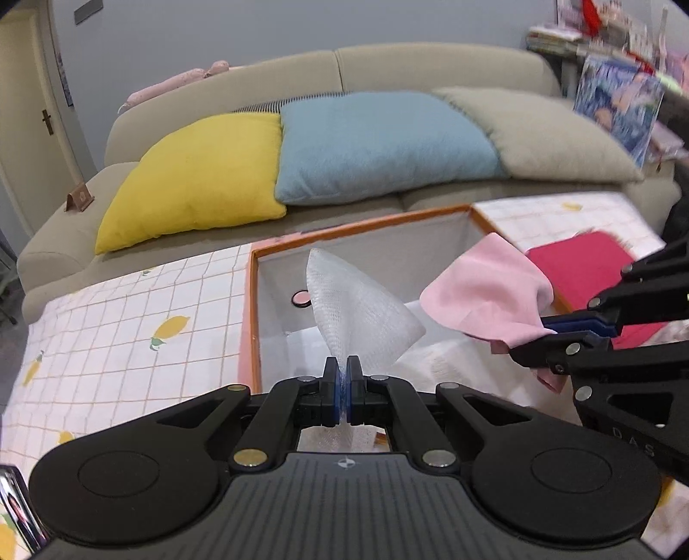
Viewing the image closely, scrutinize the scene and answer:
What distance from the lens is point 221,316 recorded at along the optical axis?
0.381 meters

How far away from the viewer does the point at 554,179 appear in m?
0.521

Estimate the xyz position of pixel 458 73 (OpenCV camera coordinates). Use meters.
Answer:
(0.440, -0.838, 0.992)

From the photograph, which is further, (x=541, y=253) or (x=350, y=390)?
(x=541, y=253)

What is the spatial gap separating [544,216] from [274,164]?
485 mm

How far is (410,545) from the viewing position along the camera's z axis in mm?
37

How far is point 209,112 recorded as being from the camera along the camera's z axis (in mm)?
979

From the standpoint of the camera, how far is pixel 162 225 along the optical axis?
1.671ft

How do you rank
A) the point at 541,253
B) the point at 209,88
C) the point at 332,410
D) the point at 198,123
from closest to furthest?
the point at 332,410
the point at 541,253
the point at 198,123
the point at 209,88

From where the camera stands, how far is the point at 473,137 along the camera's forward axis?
537 millimetres

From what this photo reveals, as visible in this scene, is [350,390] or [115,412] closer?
[350,390]

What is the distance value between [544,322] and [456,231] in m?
0.178

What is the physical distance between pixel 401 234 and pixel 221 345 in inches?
9.23

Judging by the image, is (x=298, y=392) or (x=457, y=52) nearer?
(x=298, y=392)

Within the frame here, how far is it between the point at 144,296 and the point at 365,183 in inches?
15.86

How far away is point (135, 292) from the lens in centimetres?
43.9

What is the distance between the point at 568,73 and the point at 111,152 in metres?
2.028

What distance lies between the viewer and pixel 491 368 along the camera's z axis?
282 millimetres

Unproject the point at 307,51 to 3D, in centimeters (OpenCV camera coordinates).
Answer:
(-15.8, -96.1, 104.2)

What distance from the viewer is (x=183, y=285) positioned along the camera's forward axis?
0.436 m

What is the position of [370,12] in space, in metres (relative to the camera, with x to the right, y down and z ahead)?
(0.097, -1.125, 0.948)

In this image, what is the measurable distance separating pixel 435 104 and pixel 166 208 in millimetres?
617

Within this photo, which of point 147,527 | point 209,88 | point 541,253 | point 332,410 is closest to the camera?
point 147,527
